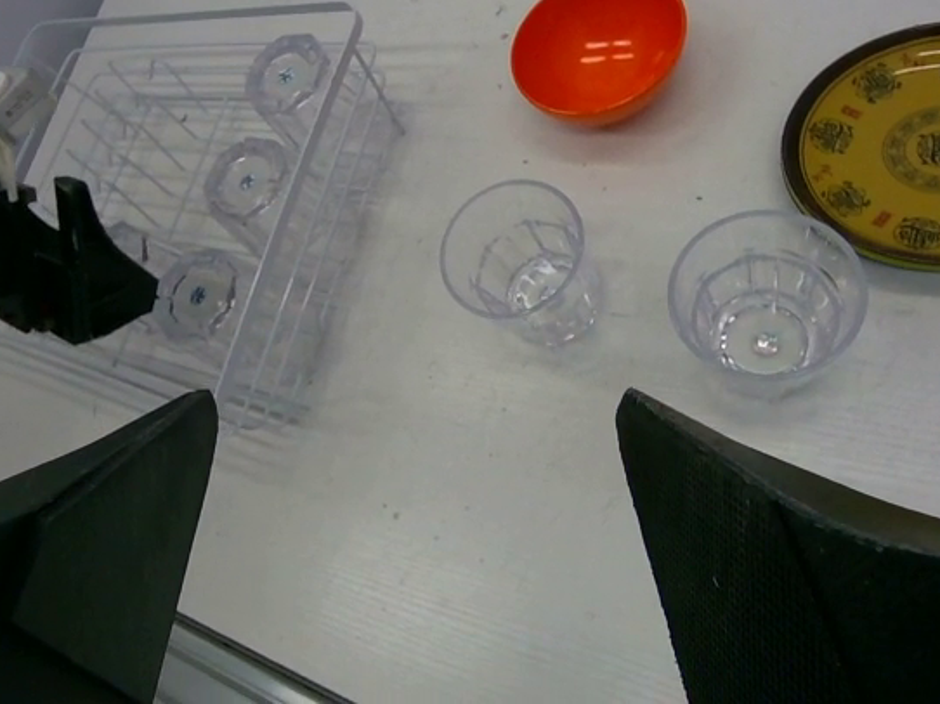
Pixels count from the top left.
Is the orange bowl at (599, 45) to the left or right of the dish rack at (248, 87) in the image? Answer: Right.
Would moving right or moving left take the gripper away from the yellow patterned plate at (873, 130)? Answer: Left.
Assess: does a 0.2 m forward motion of the gripper leave the fingertips short of the orange bowl at (599, 45)? Answer: Yes.
